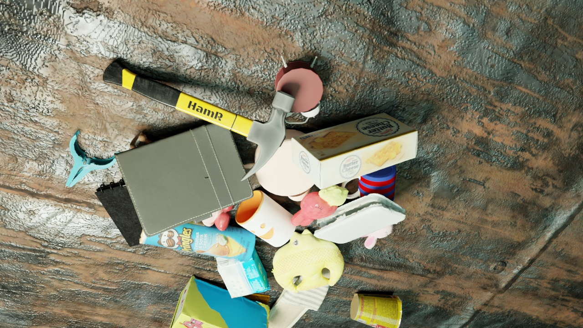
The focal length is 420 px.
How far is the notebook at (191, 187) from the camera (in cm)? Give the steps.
Edge pixels: (130, 196), (241, 159)
Physical size across the view ≈ 21.4 cm
Size in pixels = √((241 - 130)² + (196 - 159)²) = 117 px
Distance from the camera = focal length × physical size / size in pixels = 420 × 21.4 / 117 = 76.8 cm
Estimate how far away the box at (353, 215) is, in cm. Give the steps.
Edge pixels: (315, 235), (396, 203)
Physical size across the view ≈ 18.6 cm
Size in pixels = √((396 - 315)² + (235 - 203)²) = 87 px
Distance from the camera = focal length × physical size / size in pixels = 420 × 18.6 / 87 = 89.8 cm
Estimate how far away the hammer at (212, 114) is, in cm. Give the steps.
Edge pixels: (103, 75), (291, 110)
Physical size across the view ≈ 32.9 cm
Size in pixels = √((291 - 103)² + (110 - 75)²) = 191 px
Distance from the camera = focal length × physical size / size in pixels = 420 × 32.9 / 191 = 72.3 cm
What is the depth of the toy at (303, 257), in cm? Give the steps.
Edge pixels: (272, 262), (344, 262)
Physical size across the view ≈ 16.7 cm
Size in pixels = 344 - 272 = 72 px
Distance from the camera = focal length × physical size / size in pixels = 420 × 16.7 / 72 = 97.4 cm
